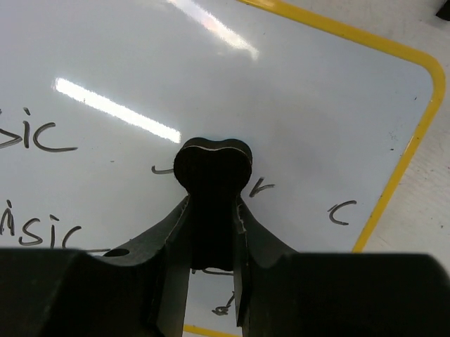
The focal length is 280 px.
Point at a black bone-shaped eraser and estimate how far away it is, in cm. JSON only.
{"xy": [212, 168], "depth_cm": 13.4}
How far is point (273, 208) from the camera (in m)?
0.19
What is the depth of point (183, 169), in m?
0.14
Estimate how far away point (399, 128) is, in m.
0.17
